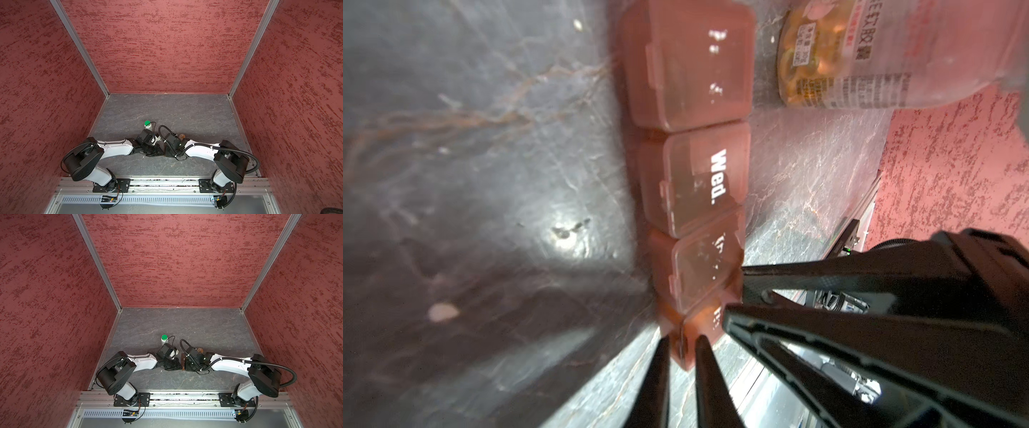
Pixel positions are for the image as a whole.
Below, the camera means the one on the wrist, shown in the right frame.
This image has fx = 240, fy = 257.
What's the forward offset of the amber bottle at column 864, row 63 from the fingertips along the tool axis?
5.6 cm

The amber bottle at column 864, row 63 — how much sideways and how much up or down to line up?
7.8 cm to the right; 9.5 cm up

